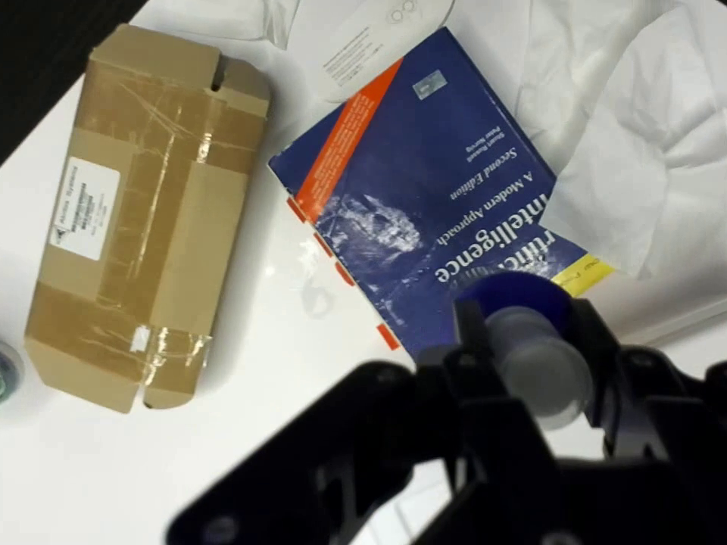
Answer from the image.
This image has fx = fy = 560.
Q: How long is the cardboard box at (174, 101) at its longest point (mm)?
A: around 313 millimetres
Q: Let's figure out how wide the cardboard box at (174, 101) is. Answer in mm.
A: around 150 millimetres
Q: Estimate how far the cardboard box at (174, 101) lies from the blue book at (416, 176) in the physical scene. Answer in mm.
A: around 198 millimetres
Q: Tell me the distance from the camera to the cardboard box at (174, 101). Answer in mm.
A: around 435 millimetres
